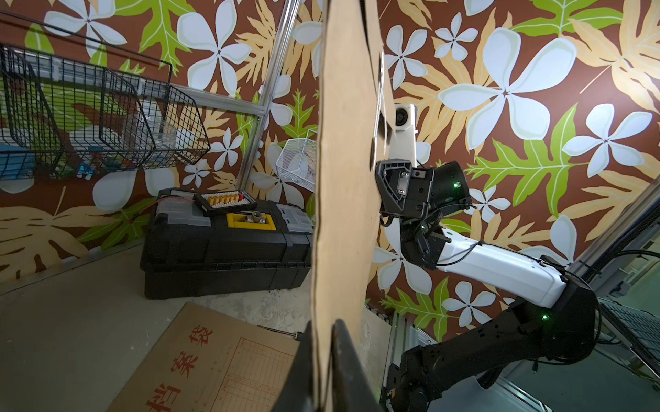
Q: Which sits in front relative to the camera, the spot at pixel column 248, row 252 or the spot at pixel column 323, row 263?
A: spot at pixel column 323, row 263
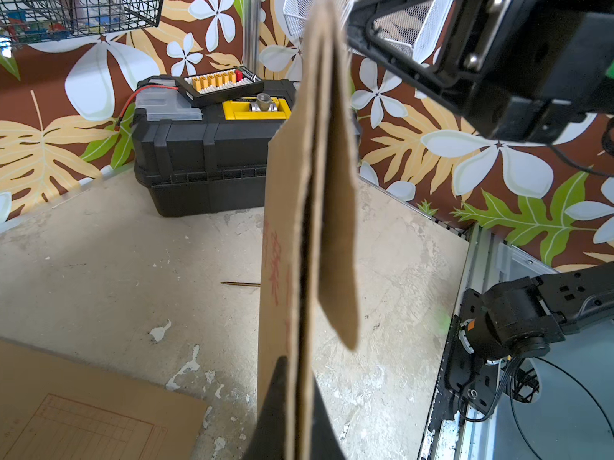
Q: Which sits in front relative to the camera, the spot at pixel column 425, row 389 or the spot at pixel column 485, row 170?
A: spot at pixel column 425, row 389
